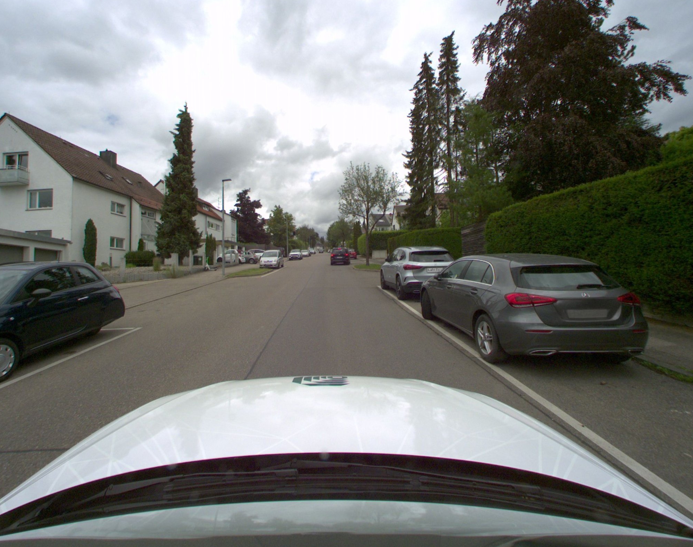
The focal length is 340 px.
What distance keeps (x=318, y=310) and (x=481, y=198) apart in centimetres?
1607

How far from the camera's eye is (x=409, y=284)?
32.3 feet

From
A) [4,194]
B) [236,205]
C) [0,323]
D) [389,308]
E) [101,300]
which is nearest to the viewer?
[0,323]

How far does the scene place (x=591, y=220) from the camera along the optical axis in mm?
7370

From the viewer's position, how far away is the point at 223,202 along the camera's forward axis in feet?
66.9

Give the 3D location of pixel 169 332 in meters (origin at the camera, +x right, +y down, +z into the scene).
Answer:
(-3.54, 1.16, 6.49)

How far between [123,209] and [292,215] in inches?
1745

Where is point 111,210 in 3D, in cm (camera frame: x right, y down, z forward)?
(-1827, -483, 2424)

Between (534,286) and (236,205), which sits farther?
(236,205)

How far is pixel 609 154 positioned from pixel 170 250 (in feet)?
87.8

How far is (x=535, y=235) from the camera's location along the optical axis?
9.27 metres

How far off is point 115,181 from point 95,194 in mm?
4609

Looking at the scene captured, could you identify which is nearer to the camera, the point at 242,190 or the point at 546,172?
the point at 546,172

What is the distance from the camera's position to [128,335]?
20.8ft

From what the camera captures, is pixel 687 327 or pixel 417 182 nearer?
pixel 687 327

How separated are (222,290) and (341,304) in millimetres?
6332

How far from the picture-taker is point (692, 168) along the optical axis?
17.7ft

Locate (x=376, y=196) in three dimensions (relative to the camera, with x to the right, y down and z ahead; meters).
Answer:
(1.95, -5.19, 22.71)

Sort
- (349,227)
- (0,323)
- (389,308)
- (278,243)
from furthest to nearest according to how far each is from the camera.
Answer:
(349,227), (278,243), (389,308), (0,323)

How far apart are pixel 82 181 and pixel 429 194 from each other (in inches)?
984

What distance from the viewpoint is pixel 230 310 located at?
8.67 m

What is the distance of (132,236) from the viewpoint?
85.8 feet

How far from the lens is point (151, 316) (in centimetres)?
830
